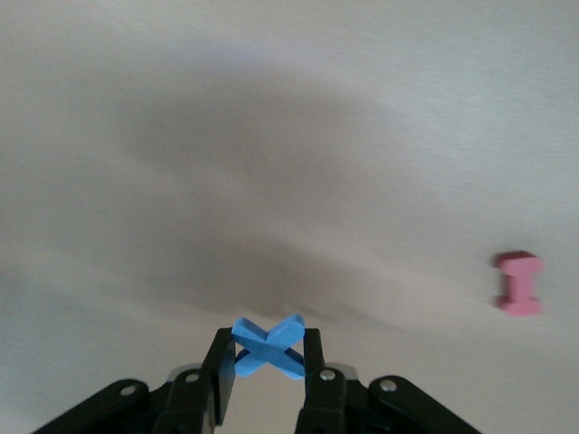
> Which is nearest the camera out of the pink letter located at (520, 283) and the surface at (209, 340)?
the pink letter located at (520, 283)
